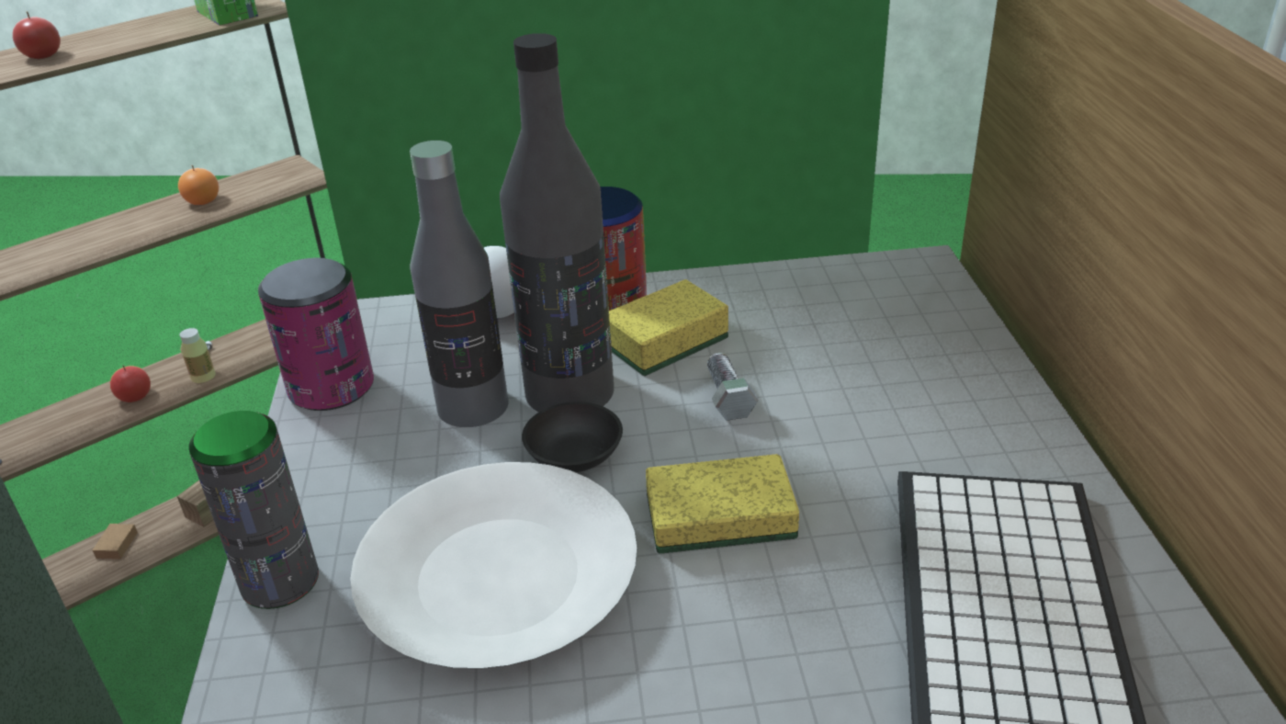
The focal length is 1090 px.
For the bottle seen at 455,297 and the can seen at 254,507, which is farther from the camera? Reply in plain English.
The bottle is the more distant one.

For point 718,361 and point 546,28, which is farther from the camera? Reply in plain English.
Point 546,28 is the more distant one.

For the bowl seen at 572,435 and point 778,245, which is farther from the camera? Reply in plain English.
Point 778,245 is the more distant one.

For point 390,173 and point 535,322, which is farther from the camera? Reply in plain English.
Point 390,173 is the more distant one.

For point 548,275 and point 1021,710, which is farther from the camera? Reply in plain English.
Point 548,275 is the more distant one.

